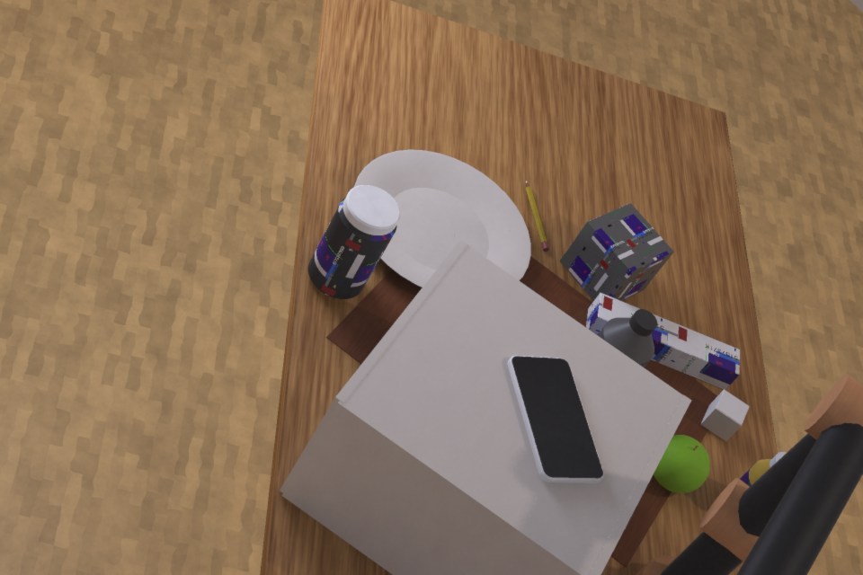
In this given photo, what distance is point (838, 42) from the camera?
14.609ft

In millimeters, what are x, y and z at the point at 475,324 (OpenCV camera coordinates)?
(47, 39, 1612)

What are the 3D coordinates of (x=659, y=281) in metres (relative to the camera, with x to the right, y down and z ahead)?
(0.305, -0.008, 2.044)

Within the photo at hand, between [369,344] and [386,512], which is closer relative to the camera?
[386,512]

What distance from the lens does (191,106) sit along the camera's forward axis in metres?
3.266

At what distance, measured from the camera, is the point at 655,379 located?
1.665 meters

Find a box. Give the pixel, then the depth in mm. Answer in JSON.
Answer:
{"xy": [616, 254], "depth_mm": 1914}

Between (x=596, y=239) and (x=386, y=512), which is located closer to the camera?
(x=386, y=512)

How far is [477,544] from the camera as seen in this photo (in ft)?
4.933

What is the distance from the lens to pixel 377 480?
4.977ft

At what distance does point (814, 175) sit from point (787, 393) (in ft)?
2.612

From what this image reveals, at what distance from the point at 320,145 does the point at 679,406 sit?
59.6 cm

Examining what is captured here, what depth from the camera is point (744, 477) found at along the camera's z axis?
70.92 inches

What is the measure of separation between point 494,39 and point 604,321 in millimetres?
538

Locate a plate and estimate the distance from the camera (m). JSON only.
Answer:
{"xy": [446, 214], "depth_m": 1.957}

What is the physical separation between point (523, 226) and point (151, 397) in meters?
1.046

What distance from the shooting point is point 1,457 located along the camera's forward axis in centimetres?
257.5

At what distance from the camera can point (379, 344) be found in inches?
60.74

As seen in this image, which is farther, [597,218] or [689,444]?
[597,218]
